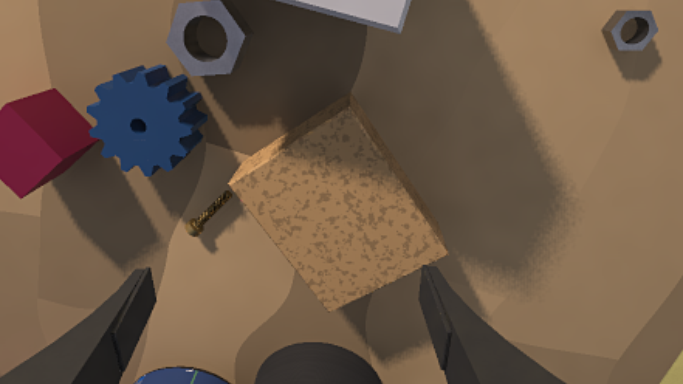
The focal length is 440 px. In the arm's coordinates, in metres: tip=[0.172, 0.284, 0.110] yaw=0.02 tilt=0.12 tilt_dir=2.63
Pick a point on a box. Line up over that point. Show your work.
Box: at (339, 205)
Spot straight below the gripper: (311, 183)
Error right in the image ≈ 0.011 m
Error up in the image ≈ -0.008 m
Image right, in the arm's axes = (cos(yaw), sin(yaw)) = (cos(0.02), sin(0.02)) = (1.000, 0.020)
Image up, in the arm's axes = (-sin(yaw), cos(yaw)) = (-0.020, 1.000)
Move = error right × image right + error up × image up = 0.011 × (1.000, 0.020) + (-0.008) × (-0.020, 1.000) = (0.011, -0.008) m
Target = tip + move = (0.172, 0.284) + (0.011, -0.008) = (0.183, 0.276) m
Length of the move = √(0.011² + (-0.008)²) = 0.014 m
Lined up before the move (within 0.02 m)? 0.014 < 0.02, so yes
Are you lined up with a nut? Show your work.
Nut: at (189, 42)
Spot straight below the gripper: (311, 183)
Error right in the image ≈ -0.047 m
Error up in the image ≈ 0.048 m
Image right, in the arm's axes = (cos(yaw), sin(yaw)) = (cos(0.02), sin(0.02)) = (1.000, 0.020)
Image up, in the arm's axes = (-sin(yaw), cos(yaw)) = (-0.020, 1.000)
Move = error right × image right + error up × image up = -0.047 × (1.000, 0.020) + 0.048 × (-0.020, 1.000) = (-0.048, 0.047) m
Target = tip + move = (0.172, 0.284) + (-0.048, 0.047) = (0.124, 0.331) m
Length of the move = √((-0.048)² + 0.047²) = 0.067 m
Lined up (within 0.02 m)? 0.067 ≥ 0.02, so no
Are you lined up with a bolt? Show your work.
Bolt: at (199, 222)
Spot straight below the gripper: (311, 183)
Error right in the image ≈ -0.052 m
Error up in the image ≈ -0.029 m
Image right, in the arm's axes = (cos(yaw), sin(yaw)) = (cos(0.02), sin(0.02)) = (1.000, 0.020)
Image up, in the arm's axes = (-sin(yaw), cos(yaw)) = (-0.020, 1.000)
Move = error right × image right + error up × image up = -0.052 × (1.000, 0.020) + (-0.029) × (-0.020, 1.000) = (-0.051, -0.030) m
Target = tip + move = (0.172, 0.284) + (-0.051, -0.030) = (0.121, 0.254) m
Length of the move = √((-0.051)² + (-0.030)²) = 0.059 m
Lined up (within 0.02 m)? 0.059 ≥ 0.02, so no
